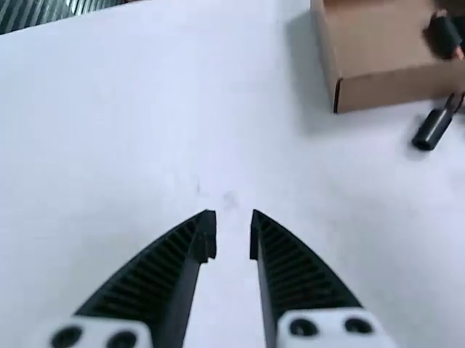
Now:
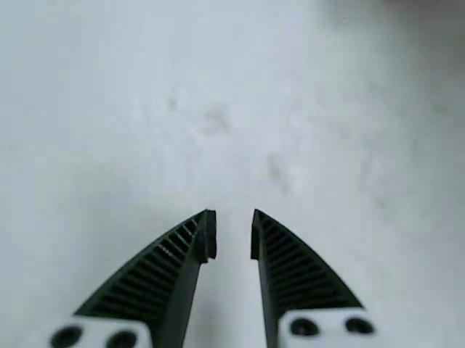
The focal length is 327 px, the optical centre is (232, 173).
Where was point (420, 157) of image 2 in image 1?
[366, 237]
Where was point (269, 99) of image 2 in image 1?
[267, 192]
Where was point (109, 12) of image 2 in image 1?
[145, 118]
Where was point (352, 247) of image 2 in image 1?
hidden
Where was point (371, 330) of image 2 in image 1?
on the gripper
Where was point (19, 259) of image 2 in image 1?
hidden
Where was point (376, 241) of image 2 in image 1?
hidden
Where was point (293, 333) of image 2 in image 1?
on the gripper
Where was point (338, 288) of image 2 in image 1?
on the gripper
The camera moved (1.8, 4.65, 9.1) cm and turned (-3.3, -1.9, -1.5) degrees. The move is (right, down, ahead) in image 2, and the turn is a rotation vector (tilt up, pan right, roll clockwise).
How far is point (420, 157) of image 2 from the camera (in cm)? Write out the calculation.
In image 1: (366, 237)
Lens distortion: small
Without the rotation = (366, 237) rotated by (3.3, 1.9, 1.5) degrees = (376, 222)
Disparity in y = 222 − 157 = 65 px
Pixels from centre = 222 − 173 = 49 px
Depth = (focal length × move down − pixels from centre × move ahead) / disparity = (327 × 4.65 − 49 × 9.1) / 65 = (1520.55 − 445.9) / 65 = 1074.65 / 65 = 16.5 cm
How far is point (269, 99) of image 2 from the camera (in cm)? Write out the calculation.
In image 1: (267, 192)
Lens distortion: small
Without the rotation = (267, 192) rotated by (3.3, 1.9, 1.5) degrees = (278, 174)
Disparity in y = 174 − 99 = 75 px
Pixels from centre = 174 − 173 = 1 px
Depth = (focal length × move down − pixels from centre × move ahead) / disparity = (327 × 4.65 − 1 × 9.1) / 75 = (1520.55 − 9.1) / 75 = 1511.45 / 75 = 20.2 cm
